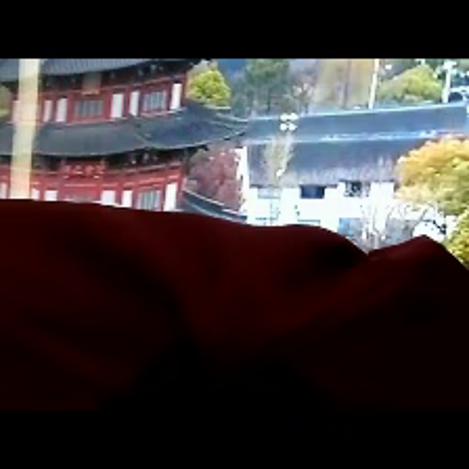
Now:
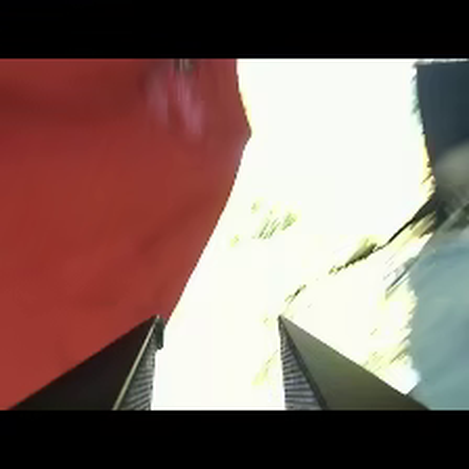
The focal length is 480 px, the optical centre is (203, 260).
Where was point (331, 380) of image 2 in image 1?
on the gripper
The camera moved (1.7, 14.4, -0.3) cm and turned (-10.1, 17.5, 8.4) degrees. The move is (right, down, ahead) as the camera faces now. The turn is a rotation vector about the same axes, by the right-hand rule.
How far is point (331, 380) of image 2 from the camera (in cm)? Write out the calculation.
Same point in image 1: it moves with the camera, so can't triangulate
Depth ≈ 11.6 cm
